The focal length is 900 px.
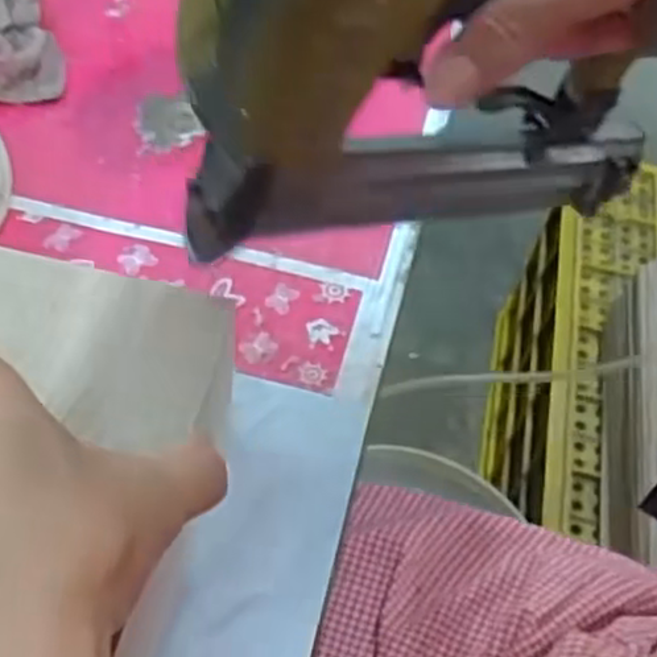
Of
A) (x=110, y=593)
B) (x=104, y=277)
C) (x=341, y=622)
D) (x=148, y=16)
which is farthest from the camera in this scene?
(x=148, y=16)

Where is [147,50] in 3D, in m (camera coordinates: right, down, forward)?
(-0.119, -0.182, 0.597)

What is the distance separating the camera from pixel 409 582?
0.439 meters

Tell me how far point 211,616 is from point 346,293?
0.191m

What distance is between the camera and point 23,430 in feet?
0.756

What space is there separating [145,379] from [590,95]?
20.5 centimetres

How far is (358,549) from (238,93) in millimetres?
270

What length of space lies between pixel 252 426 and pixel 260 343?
0.057 m

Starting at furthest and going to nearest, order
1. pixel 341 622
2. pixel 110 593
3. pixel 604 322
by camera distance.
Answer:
pixel 604 322
pixel 341 622
pixel 110 593

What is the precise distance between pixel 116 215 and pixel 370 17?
29.3 centimetres

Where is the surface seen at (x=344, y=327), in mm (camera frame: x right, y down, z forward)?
(8, 0, 463)

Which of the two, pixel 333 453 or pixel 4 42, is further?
pixel 4 42

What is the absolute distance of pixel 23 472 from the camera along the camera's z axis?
22.0cm

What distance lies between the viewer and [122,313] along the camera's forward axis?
0.330m

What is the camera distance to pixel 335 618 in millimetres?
442

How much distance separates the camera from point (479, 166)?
0.366 metres

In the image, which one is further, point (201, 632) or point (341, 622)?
point (341, 622)

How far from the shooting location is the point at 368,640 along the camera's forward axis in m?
0.429

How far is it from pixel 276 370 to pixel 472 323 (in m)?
0.925

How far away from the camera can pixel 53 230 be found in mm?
491

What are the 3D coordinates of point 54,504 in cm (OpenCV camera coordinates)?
(-6.7, 4.3, 21.5)

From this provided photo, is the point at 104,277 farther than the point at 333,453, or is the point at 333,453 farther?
the point at 333,453

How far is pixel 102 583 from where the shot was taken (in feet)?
0.675
